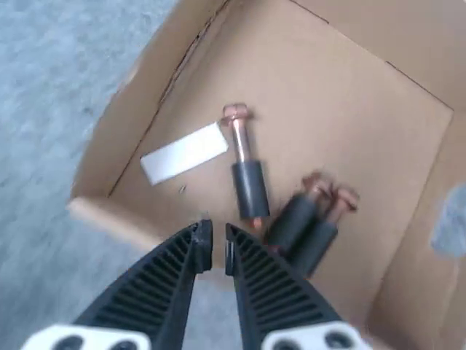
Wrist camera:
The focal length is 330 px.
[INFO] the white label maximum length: 5.1 cm.
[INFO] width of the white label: 1.9 cm.
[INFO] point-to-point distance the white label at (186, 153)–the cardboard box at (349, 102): 11.9 cm.
